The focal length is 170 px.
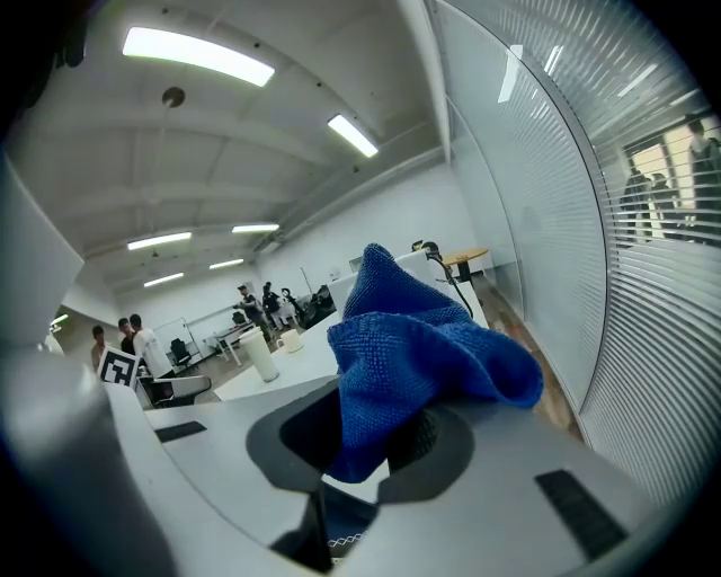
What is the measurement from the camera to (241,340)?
0.504 m

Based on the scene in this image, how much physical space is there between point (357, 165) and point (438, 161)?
172.9 cm

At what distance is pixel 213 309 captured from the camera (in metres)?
4.102

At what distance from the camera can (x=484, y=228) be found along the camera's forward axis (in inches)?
80.58

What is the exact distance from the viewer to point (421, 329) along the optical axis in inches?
2.51

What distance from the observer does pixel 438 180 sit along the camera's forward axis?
10.059ft

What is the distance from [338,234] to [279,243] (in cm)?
207.2

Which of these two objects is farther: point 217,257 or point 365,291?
point 217,257

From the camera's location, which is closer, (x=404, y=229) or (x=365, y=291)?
(x=365, y=291)

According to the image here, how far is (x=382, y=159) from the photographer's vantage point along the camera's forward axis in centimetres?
302.5

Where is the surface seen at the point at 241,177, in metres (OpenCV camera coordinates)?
(-2.309, -2.102, 2.413)

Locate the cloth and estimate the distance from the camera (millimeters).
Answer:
[415, 348], 65 millimeters

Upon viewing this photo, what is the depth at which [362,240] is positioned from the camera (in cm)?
410.1

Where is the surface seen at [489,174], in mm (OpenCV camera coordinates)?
(1135, -1065, 1174)

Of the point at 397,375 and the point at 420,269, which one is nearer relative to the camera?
the point at 397,375

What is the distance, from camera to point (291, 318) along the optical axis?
14.127 feet

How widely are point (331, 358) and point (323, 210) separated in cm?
414.7

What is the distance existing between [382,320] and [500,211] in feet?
6.247
